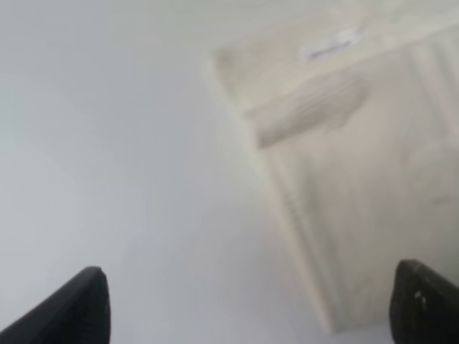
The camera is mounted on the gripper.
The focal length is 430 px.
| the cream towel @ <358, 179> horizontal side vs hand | right |
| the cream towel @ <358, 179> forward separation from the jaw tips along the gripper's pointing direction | 85 mm |
